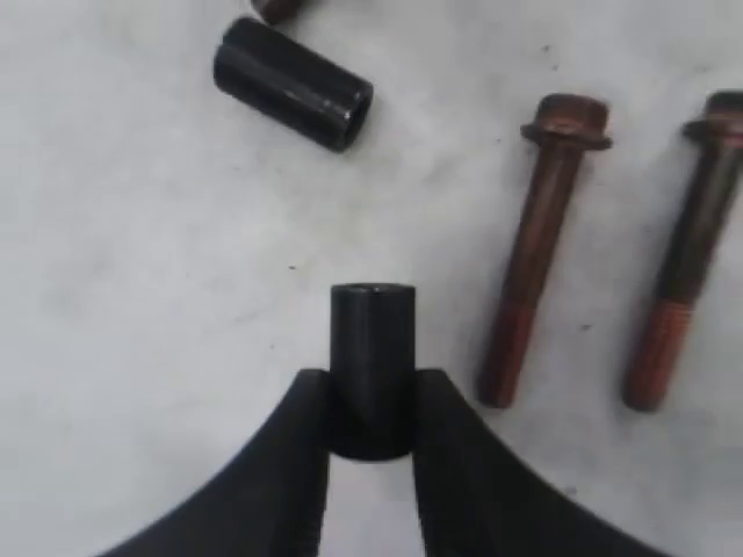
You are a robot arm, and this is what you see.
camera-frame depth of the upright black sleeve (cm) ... 11.1
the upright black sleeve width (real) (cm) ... 1.7
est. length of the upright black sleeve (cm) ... 3.4
